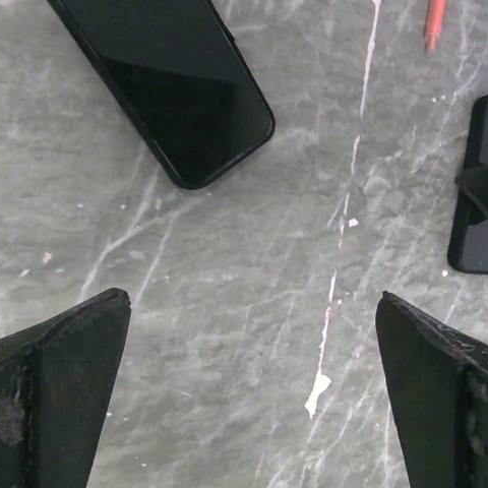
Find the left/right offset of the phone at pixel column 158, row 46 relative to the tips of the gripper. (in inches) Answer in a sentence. Seen from the wrist camera, the phone at pixel column 158, row 46 is offset from the fingertips by 2.2 inches to the left.
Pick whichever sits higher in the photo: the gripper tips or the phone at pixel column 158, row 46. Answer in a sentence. The phone at pixel column 158, row 46 is higher in the photo.
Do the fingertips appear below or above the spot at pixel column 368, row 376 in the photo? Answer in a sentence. In the photo, the fingertips are above the spot at pixel column 368, row 376.
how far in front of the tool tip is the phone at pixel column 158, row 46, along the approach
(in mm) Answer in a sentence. Moving straight along its axis, the tool tip reaches the level of the phone at pixel column 158, row 46 after 153 millimeters.
